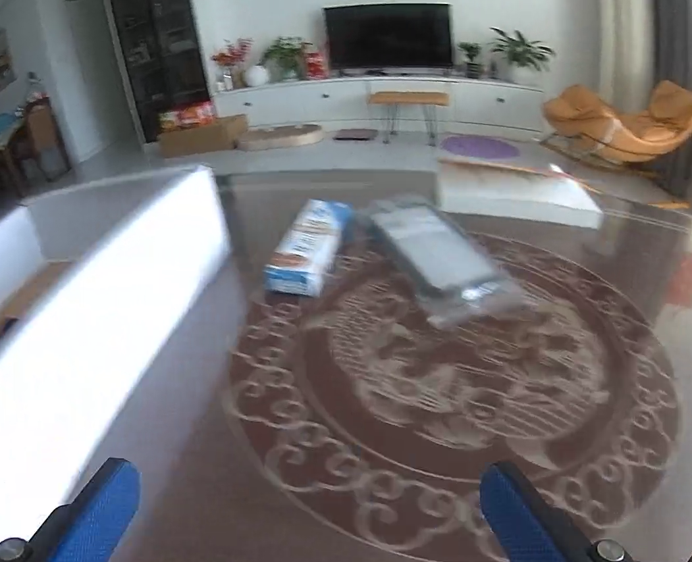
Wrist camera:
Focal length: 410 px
Do you see a blue-white carton anywhere? -> Yep
Tell me the distance from the viewpoint to pixel (397, 202). -> The depth is 17.6 in.
Tell me how far it is between pixel (577, 106) and the glossy brown table located at (432, 420). -> Roughly 88.4 in.
How far is the white flat box located at (518, 193) from me, looking through this camera? -> It's 17.8 in away.
i need the depth for pixel (469, 466) -> That's 8.0 in.
